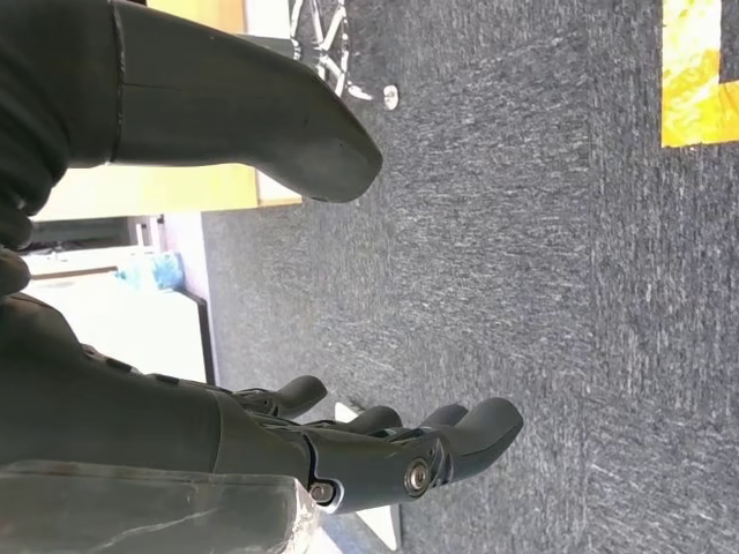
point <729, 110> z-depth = 0.484 m
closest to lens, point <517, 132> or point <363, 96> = Point <517, 132>
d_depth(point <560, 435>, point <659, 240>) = 0.155 m
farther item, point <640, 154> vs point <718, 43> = Point <640, 154>
